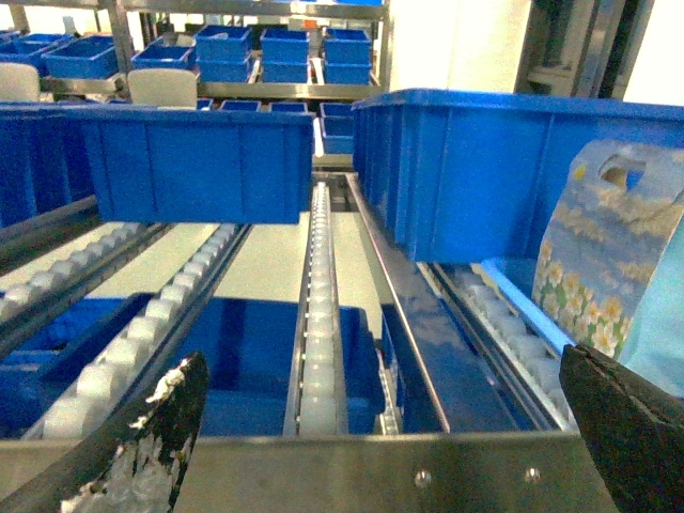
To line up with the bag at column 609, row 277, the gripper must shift right.
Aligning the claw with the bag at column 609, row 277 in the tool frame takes 162 mm to the right and 80 mm down.
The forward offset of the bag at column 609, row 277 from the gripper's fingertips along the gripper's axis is 161 mm.
